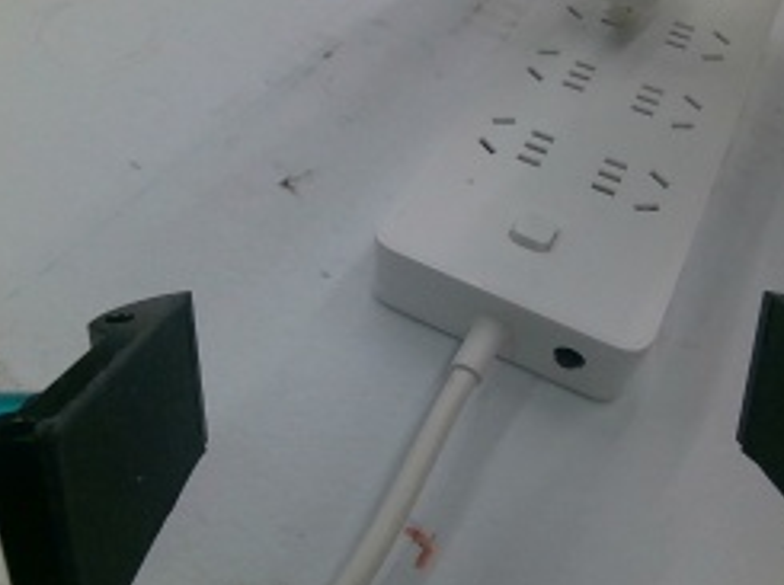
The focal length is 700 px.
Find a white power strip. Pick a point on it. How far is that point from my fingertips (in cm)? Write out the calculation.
Where the fingertips would meet: pixel (469, 369), depth ≈ 11.4 cm
White power strip: pixel (536, 234), depth ≈ 20.3 cm
Forward = object depth - fingertip depth = 20.3 - 11.4 = 8.9 cm
Right of the fingertips ≈ 2.7 cm
Down from the fingertips ≈ -3.3 cm
Total distance = sqrt(forward^2 + right^2 + down^2) = sqrt(8.9^2 + 2.7^2 + (-3.3)^2) = 9.9 cm
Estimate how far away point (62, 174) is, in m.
0.254
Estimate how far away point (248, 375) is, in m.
0.212
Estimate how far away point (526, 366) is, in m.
0.211
